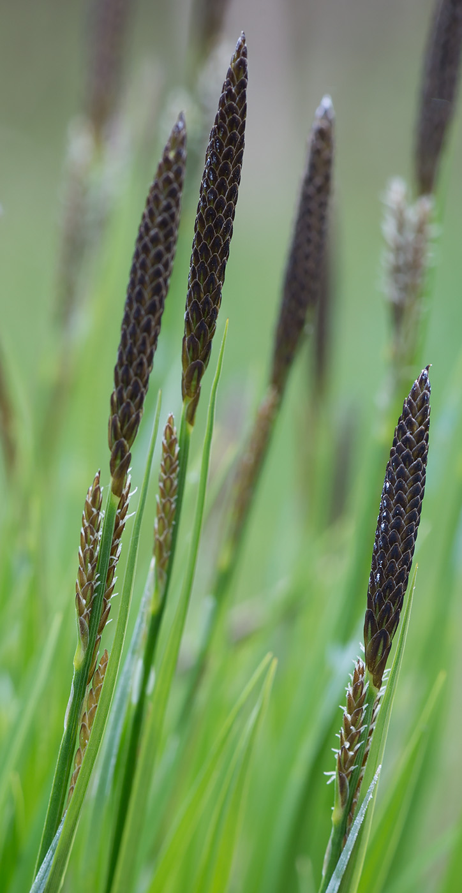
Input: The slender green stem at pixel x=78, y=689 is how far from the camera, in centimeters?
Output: 9.0
